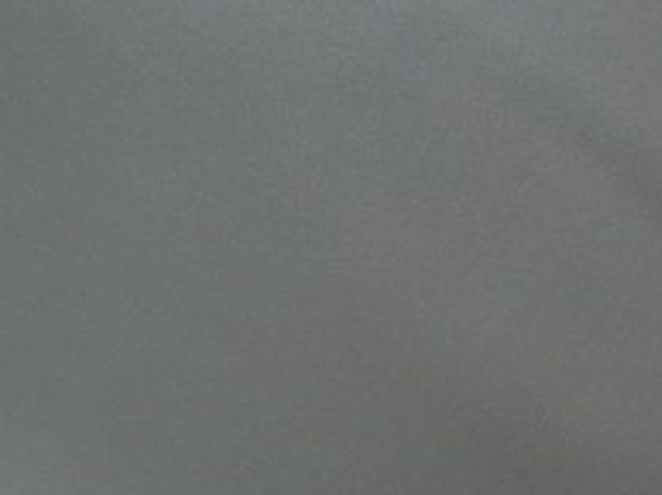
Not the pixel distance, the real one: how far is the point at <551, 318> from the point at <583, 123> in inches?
About 2.1 inches.

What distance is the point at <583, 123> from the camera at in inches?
About 10.4 inches.

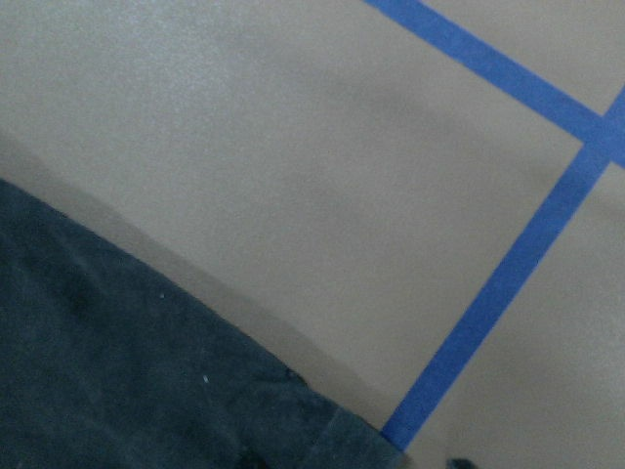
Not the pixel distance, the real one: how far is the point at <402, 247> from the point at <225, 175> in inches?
About 2.6 inches.

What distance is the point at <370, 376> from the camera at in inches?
About 5.9 inches.

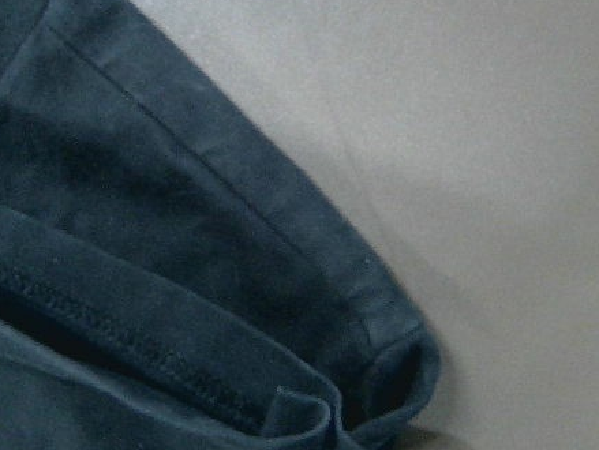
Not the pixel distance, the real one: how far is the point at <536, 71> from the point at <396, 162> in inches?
About 1.6 inches.

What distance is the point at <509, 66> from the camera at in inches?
About 6.1 inches.

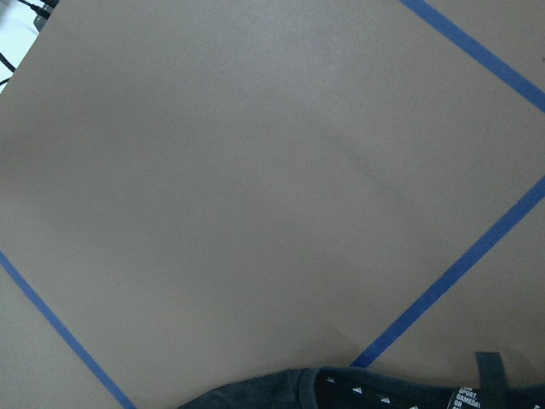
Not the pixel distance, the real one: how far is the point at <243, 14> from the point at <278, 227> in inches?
About 6.8 inches.

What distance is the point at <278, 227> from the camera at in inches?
About 12.1 inches.

